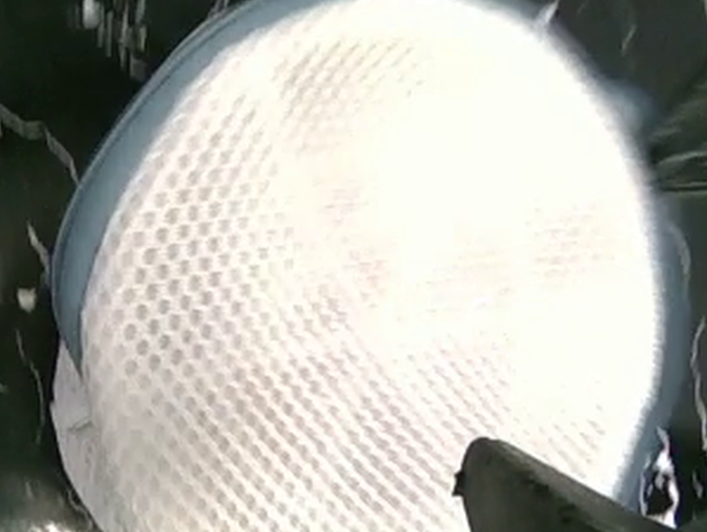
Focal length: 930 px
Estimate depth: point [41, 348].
28.6cm

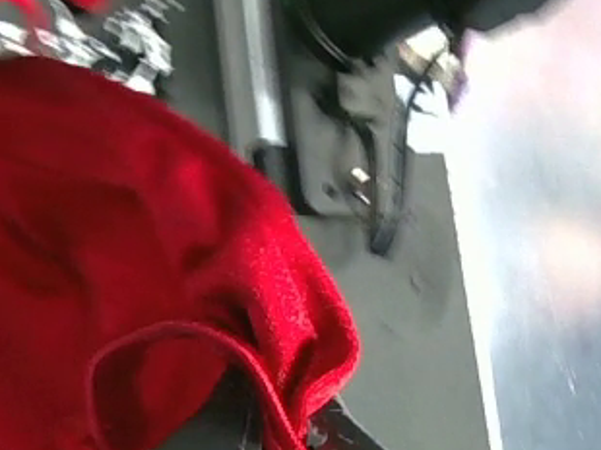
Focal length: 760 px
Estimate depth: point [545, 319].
42.4cm

